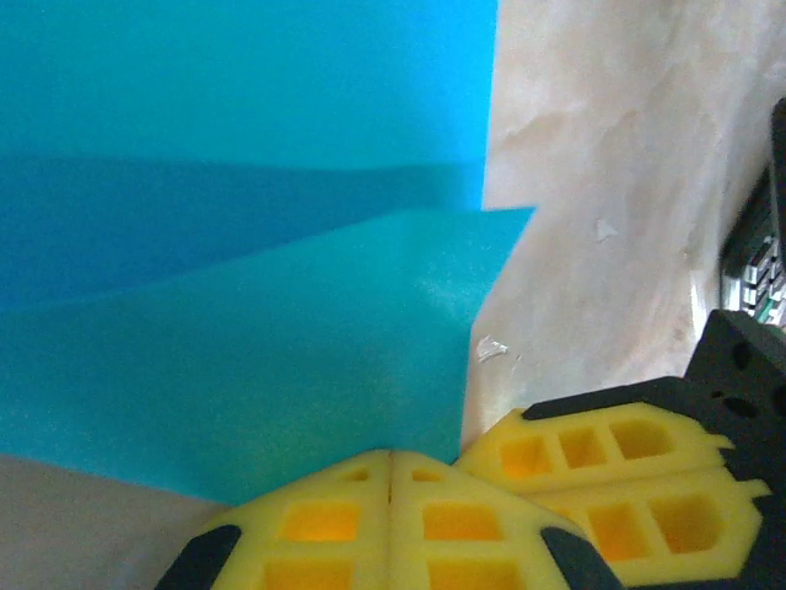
the teal-blue paper sheet located at (252, 258) relative to gripper:
2 centimetres to the left; 5 centimetres up; 1 centimetre back.
